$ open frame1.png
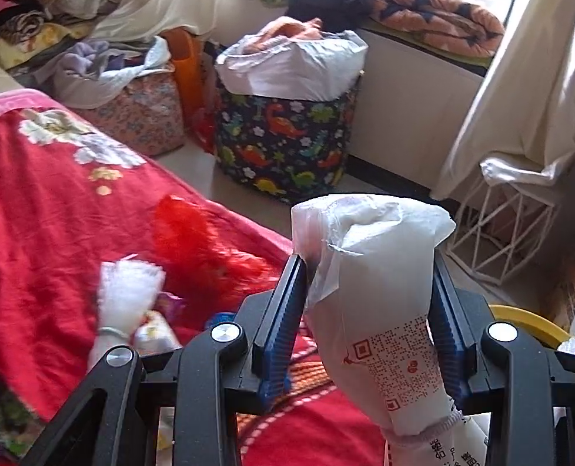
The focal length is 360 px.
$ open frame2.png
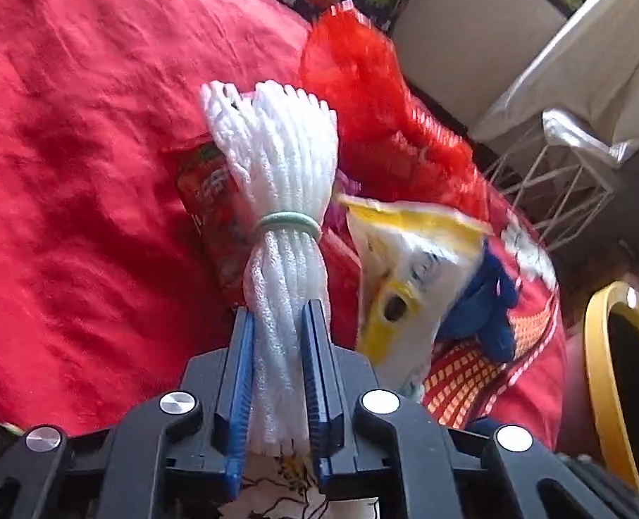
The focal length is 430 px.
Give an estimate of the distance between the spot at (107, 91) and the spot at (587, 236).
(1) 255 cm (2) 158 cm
(2)
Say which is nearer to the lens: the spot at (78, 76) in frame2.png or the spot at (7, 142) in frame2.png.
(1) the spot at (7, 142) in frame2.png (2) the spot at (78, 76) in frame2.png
(1)
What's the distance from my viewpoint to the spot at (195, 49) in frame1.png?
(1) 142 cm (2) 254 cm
(1)
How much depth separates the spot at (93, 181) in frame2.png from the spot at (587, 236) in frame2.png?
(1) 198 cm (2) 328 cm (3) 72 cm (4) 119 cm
(4)
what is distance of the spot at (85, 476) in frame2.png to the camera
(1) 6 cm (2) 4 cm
(1)
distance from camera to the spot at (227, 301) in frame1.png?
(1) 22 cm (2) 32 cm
(2)
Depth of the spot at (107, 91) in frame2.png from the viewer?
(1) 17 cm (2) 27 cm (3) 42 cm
(1)
